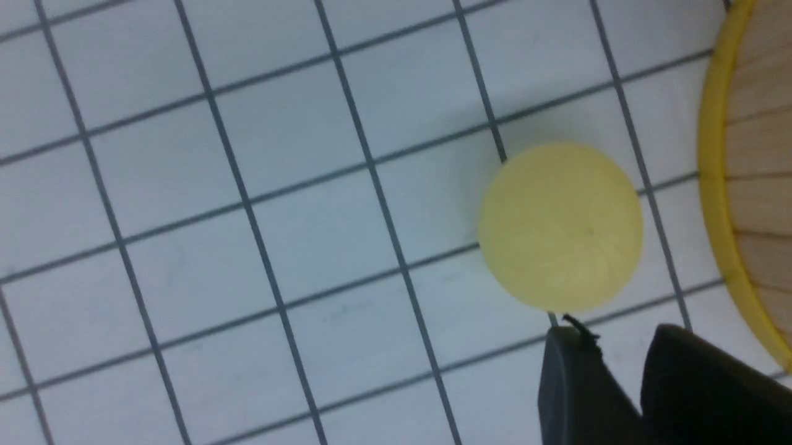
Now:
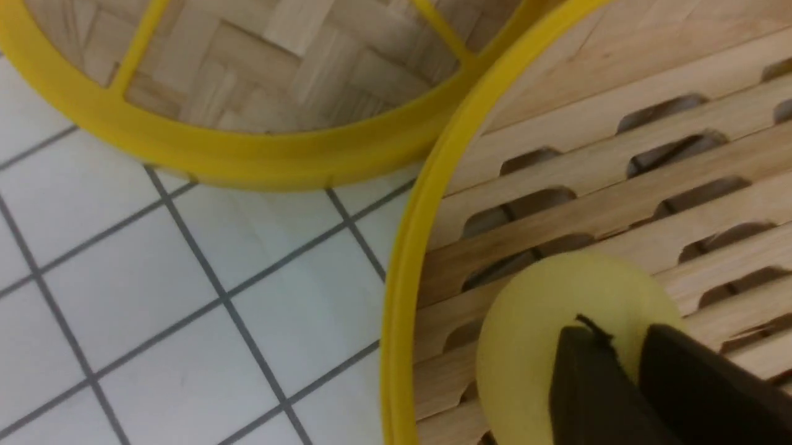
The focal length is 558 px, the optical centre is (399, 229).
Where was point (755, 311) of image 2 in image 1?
out of view
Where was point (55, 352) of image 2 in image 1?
out of view
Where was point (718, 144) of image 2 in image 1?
out of view
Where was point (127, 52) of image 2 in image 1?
out of view
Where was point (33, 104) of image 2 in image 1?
out of view
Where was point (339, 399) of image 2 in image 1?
[653, 92]
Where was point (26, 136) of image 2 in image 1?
out of view
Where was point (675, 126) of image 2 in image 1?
out of view
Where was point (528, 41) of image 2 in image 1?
out of view
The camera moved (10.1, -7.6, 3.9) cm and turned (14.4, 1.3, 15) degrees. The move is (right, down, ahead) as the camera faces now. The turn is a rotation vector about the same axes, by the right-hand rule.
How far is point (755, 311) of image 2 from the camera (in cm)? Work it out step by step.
In image 1: out of view, so can't triangulate
Depth ≈ 15.9 cm
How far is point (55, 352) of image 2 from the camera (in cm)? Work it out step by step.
In image 1: out of view, so can't triangulate
Depth ≈ 18.6 cm
